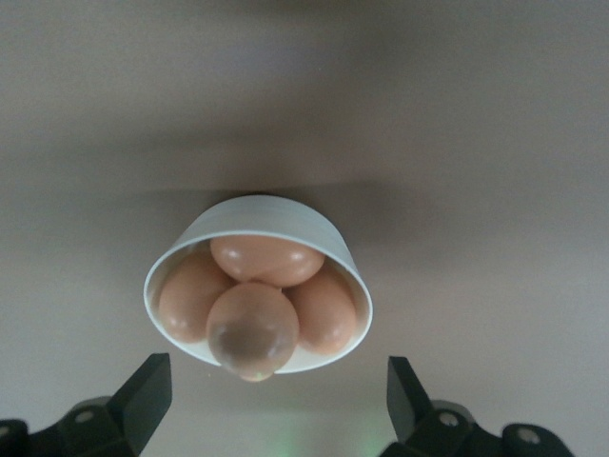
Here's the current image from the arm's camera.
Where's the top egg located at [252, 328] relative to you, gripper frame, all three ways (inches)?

Left: 0.5 inches, up: 0.6 inches, forward: 0.1 inches

